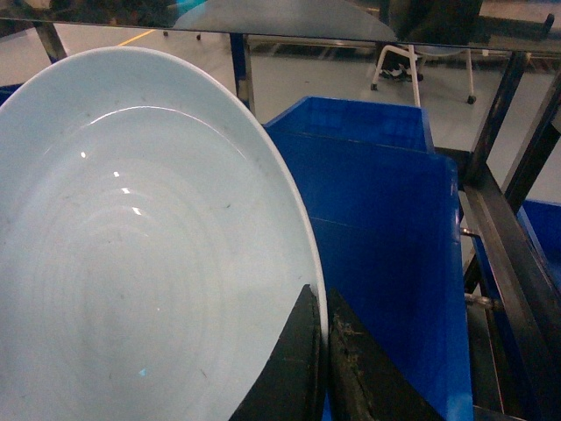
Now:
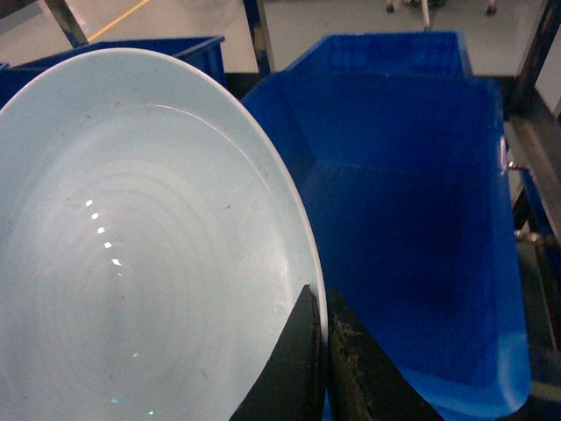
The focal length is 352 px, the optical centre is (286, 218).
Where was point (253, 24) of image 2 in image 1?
[239, 75]
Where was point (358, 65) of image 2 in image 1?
[332, 126]
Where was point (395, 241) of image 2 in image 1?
[358, 295]
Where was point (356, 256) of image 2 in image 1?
hidden
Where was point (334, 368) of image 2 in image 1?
on the gripper
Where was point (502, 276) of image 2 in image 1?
[453, 336]
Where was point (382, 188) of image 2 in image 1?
[348, 242]
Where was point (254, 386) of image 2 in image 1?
on the gripper
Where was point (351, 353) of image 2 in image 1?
on the gripper
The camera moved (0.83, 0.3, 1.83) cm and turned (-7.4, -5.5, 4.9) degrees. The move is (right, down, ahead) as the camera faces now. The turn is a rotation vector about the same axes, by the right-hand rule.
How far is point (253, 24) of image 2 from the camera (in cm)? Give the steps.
In image 1: (239, 75)
Lens distortion: small
Corrected for the turn = (239, 75) rotated by (7.4, 5.5, -4.9) degrees = (257, 24)
Disparity in x = 257 - 253 = 4 px, too small to triangulate
Estimated depth ≈ 90.3 cm
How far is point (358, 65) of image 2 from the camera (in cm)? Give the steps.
In image 1: (332, 126)
Lens distortion: small
Corrected for the turn = (332, 126) rotated by (7.4, 5.5, -4.9) degrees = (359, 68)
Disparity in y = 68 - 65 = 3 px, too small to triangulate
Estimated depth ≈ 92.0 cm
